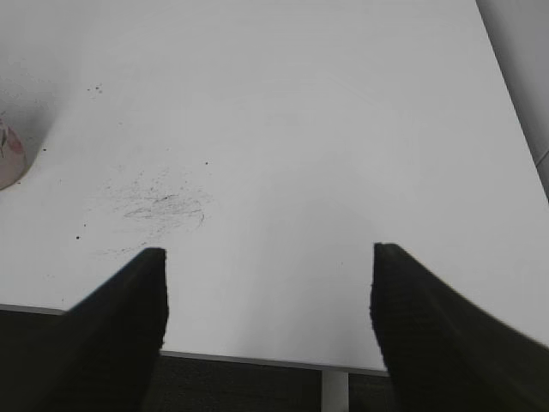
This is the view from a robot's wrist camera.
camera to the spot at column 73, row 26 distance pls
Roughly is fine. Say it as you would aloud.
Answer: Five hundred sixty-four millimetres.
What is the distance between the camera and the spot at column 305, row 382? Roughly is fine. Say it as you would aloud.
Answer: One thousand one hundred three millimetres.
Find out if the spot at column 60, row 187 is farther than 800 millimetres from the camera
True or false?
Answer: False.
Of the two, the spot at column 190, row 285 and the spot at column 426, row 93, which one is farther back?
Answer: The spot at column 426, row 93.
